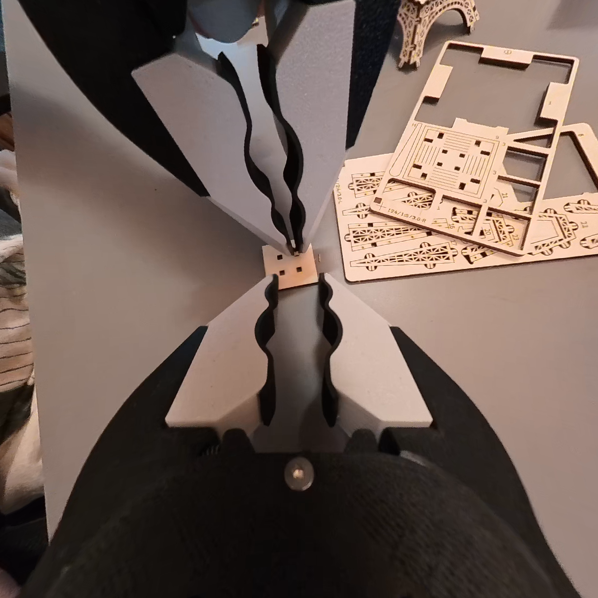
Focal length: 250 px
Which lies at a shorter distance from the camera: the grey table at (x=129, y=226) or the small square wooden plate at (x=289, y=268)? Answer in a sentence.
Weighing the grey table at (x=129, y=226) against the small square wooden plate at (x=289, y=268) for camera distance, the nearer is the small square wooden plate.
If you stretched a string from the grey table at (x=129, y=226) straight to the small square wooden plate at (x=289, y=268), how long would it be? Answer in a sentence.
The real-world distance between the grey table at (x=129, y=226) and the small square wooden plate at (x=289, y=268) is approximately 5 inches.
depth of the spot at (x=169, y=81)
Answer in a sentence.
The spot at (x=169, y=81) has a depth from the camera of 3 inches.
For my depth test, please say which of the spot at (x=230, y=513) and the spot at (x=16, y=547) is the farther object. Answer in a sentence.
Checking the spot at (x=230, y=513) against the spot at (x=16, y=547), the farther from the camera turns out to be the spot at (x=16, y=547).
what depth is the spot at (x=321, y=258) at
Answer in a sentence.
The distance from the camera to the spot at (x=321, y=258) is 6 inches.
